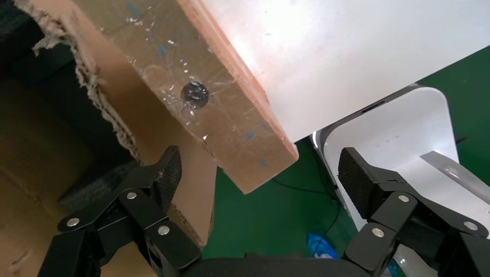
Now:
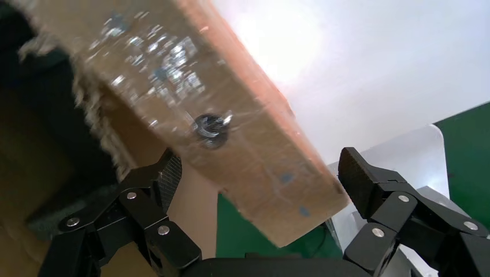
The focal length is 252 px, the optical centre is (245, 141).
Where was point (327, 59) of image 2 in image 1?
[303, 32]
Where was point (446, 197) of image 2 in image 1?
[455, 161]
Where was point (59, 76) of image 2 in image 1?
[71, 74]
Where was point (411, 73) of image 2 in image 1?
[386, 37]
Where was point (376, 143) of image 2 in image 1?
[361, 108]
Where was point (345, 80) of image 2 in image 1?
[323, 50]
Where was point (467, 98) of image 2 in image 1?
[446, 56]
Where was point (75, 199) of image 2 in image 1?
[95, 179]
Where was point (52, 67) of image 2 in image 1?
[64, 66]
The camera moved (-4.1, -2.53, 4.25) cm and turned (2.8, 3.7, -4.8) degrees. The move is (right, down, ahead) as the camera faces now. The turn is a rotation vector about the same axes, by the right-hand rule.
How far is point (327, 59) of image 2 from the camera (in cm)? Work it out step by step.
Same point in image 1: (303, 32)
Lens distortion: small
Without the rotation = (303, 32) rotated by (-2.8, -3.7, 4.8) degrees = (293, 52)
Disparity in x = 293 - 327 = -34 px
Pixels from centre = 293 - 245 = 48 px
Depth = (focal length * move right - pixels from centre * move ahead) / disparity = (252 * (-4.1) - 48 * 4.25) / (-34) = (-1033.2 - 204) / (-34) = -1237.2 / (-34) = 36.4 cm
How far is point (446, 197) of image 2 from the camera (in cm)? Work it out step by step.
Same point in image 1: (455, 161)
Lens distortion: small
Without the rotation = (455, 161) rotated by (-2.8, -3.7, 4.8) degrees = (427, 188)
Disparity in x = 427 - 446 = -19 px
Pixels from centre = 427 - 245 = 182 px
Depth = (focal length * move right - pixels from centre * move ahead) / disparity = (252 * (-4.1) - 182 * 4.25) / (-19) = (-1033.2 - 773.5) / (-19) = -1806.7 / (-19) = 95.1 cm
